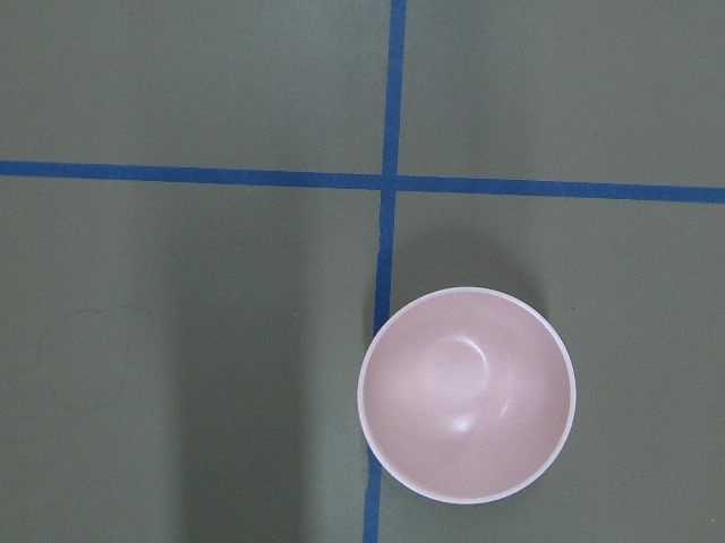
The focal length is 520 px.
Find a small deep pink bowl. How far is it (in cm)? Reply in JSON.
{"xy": [467, 389], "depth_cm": 30.5}
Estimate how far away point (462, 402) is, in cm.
30.5
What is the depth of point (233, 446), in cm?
32.0
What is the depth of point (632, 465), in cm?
31.7
